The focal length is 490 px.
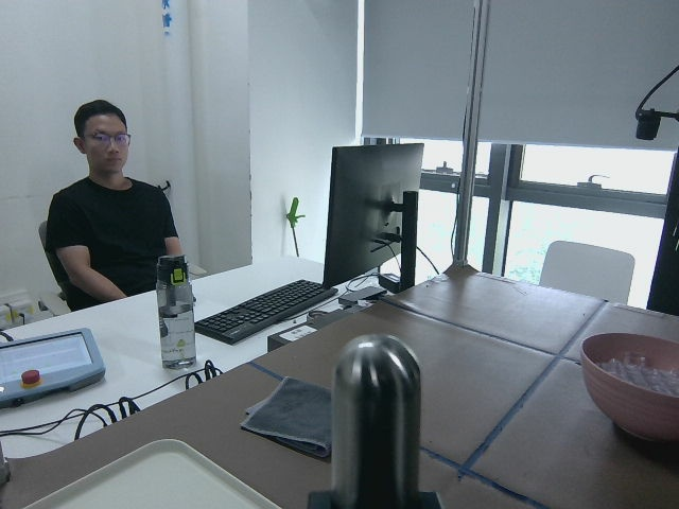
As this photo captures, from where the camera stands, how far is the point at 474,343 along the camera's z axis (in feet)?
3.109

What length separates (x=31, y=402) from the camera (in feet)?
2.881

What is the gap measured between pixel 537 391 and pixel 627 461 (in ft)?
0.585

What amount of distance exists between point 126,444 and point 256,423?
162 millimetres

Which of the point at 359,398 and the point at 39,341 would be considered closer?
the point at 359,398

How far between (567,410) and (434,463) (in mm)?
248

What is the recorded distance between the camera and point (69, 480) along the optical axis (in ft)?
1.808

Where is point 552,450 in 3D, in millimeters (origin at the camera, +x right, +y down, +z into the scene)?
(269, 245, 624)

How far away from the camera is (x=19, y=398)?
0.867 meters

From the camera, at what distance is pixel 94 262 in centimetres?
176.4

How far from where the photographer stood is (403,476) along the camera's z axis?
0.132 metres

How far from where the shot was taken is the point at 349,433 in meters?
0.133

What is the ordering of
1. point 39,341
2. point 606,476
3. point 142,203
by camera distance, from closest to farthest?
point 606,476
point 39,341
point 142,203

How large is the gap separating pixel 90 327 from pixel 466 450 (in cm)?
99.0

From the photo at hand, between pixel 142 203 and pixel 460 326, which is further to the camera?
pixel 142 203

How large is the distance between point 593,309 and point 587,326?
0.427 ft

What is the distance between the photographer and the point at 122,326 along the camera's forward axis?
4.070 ft

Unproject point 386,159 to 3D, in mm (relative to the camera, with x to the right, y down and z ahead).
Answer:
(121, -253, 1278)

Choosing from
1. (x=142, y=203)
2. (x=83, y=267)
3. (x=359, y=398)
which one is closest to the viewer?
(x=359, y=398)

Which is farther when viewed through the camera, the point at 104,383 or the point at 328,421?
the point at 104,383

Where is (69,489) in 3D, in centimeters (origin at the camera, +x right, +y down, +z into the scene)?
(-29.1, 25.0, 52.9)

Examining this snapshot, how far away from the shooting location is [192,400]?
0.726 metres

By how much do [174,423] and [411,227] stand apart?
2.709 feet
